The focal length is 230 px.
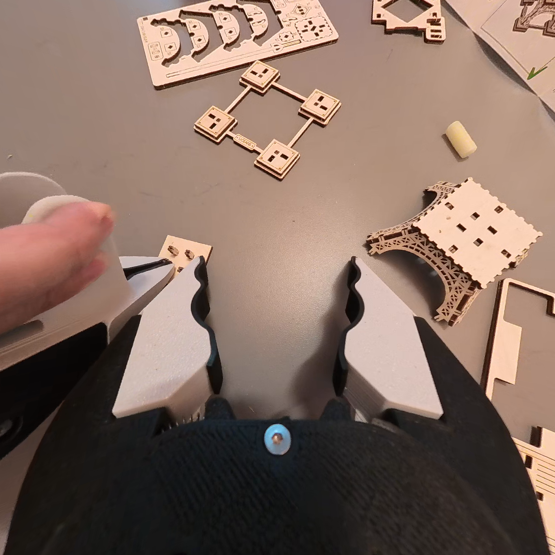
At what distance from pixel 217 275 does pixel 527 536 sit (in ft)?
0.481

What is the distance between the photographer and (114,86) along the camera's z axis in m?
0.198

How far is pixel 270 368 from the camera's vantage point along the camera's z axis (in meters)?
0.137

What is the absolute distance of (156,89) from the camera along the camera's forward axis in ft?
0.641

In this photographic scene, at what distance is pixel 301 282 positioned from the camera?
150 millimetres

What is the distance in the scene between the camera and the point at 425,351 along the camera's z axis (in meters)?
0.074

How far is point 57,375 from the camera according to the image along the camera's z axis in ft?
0.246

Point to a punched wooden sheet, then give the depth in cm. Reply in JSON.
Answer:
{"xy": [237, 39], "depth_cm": 20.8}

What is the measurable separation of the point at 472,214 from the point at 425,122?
0.102 m

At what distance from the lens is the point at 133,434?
0.054 m

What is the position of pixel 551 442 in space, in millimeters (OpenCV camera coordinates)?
(139, 84, 119)

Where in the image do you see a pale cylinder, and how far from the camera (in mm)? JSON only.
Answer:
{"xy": [461, 143], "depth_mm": 166}

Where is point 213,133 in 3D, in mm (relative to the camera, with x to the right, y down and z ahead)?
(-48, -108, 176)

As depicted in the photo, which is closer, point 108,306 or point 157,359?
point 157,359

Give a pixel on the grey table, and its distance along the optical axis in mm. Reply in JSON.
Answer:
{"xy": [270, 225], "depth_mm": 161}

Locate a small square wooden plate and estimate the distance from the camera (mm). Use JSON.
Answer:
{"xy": [187, 250], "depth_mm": 154}

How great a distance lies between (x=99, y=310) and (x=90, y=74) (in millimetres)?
237

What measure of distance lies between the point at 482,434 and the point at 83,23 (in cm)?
39.7

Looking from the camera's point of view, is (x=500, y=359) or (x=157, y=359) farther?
(x=500, y=359)

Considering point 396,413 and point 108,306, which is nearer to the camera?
point 396,413

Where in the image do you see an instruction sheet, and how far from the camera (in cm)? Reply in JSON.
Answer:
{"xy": [510, 33], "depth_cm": 18.4}

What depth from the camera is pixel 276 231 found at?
16.0cm
